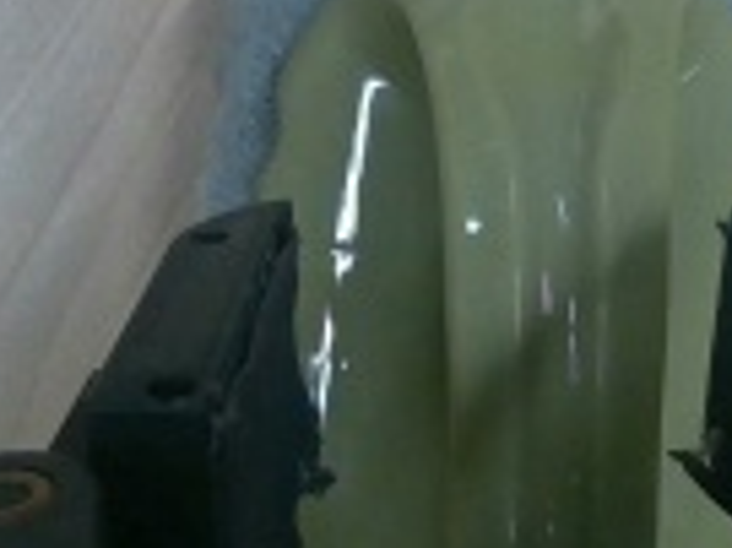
Prompt: Camera-wise, the surface at (235,474) or the surface at (132,35), which is closer? Use a full sentence.
Response: The nearer to the camera, of the surface at (235,474) and the surface at (132,35), is the surface at (235,474).

Prompt: Find the depth of the surface at (165,425). Use a full sentence.
Response: The distance between the camera and the surface at (165,425) comes out to 7.5 cm.

Prompt: quick check: the surface at (84,322) or the surface at (67,539) closer to cam? Use a full sentence.
Response: Comparing how far the surface at (84,322) and the surface at (67,539) are from the camera, the nearer is the surface at (67,539).

